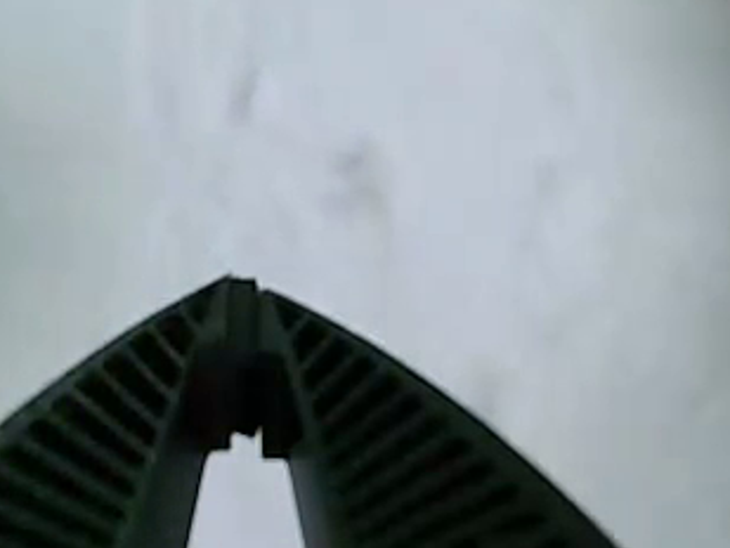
Question: How much distance separates the camera from the surface at column 431, row 140? (in inches)
Answer: 9.7 inches

Question: Can you estimate how far the surface at column 12, row 5 is from the surface at column 528, row 494? (in inches)
Answer: 8.3 inches

Question: Measure how far the surface at column 679, row 369 and the surface at column 511, row 478 are from each other. (in inches)
Answer: 5.8 inches

Question: Is the surface at column 402, row 284 in excess of 20 inches from the lens? Write 1 for yes and 0 for no.
Answer: 0

Question: Estimate how far the surface at column 402, row 284 lies from the surface at column 265, row 199 in the physical scene. (in inches)
Answer: 1.5 inches

